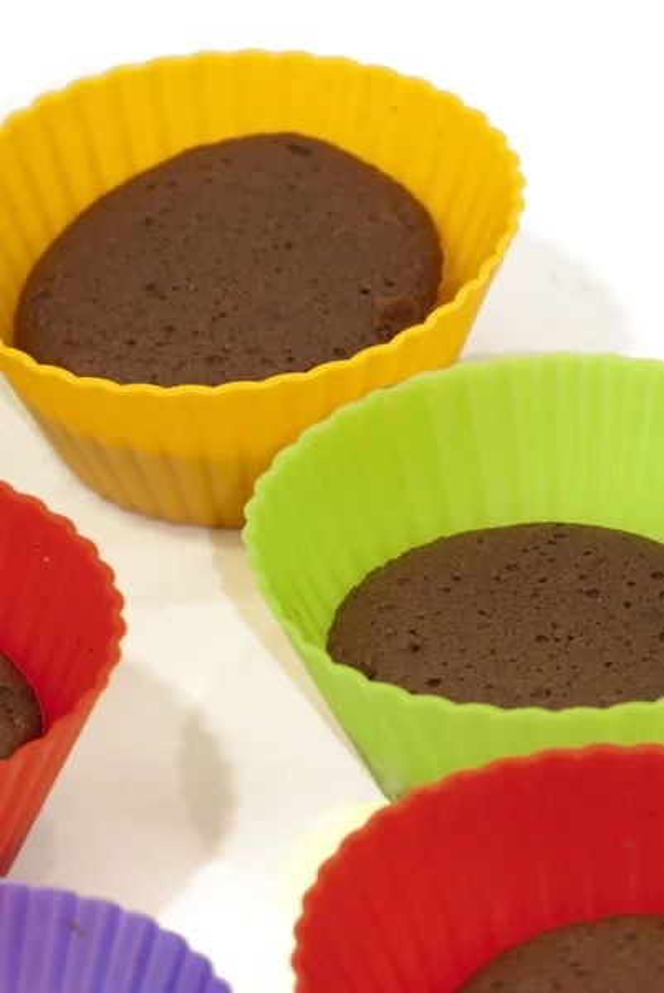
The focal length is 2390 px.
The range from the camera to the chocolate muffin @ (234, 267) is 0.315 m.
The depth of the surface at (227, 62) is 0.340 m.
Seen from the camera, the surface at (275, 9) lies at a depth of 0.389 m.
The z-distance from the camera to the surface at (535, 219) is 0.361 m.
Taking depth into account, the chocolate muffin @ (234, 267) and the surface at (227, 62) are 0.040 m apart.
